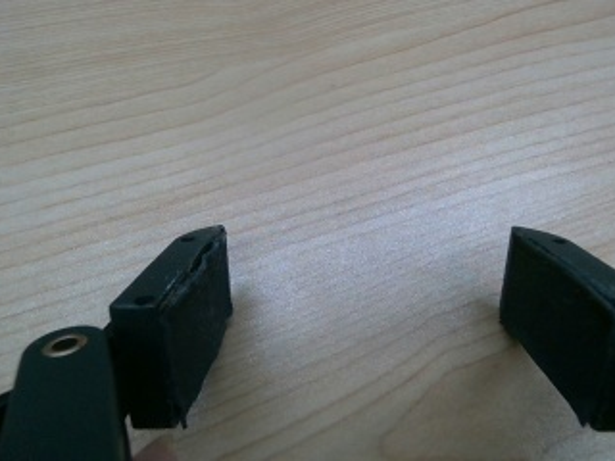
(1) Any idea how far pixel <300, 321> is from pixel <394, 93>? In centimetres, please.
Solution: Pixel <300, 321> and pixel <394, 93> are 8.7 centimeters apart.
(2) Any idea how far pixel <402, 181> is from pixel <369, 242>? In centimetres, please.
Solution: Pixel <402, 181> and pixel <369, 242> are 2.4 centimeters apart.
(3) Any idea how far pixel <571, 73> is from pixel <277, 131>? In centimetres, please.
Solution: Pixel <571, 73> and pixel <277, 131> are 10.9 centimeters apart.
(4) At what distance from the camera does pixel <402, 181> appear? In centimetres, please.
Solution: The distance from the camera to pixel <402, 181> comes out to 12.6 centimeters.
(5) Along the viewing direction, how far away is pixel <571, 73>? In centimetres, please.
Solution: Along the camera's viewing axis, pixel <571, 73> is 14.6 centimeters out.
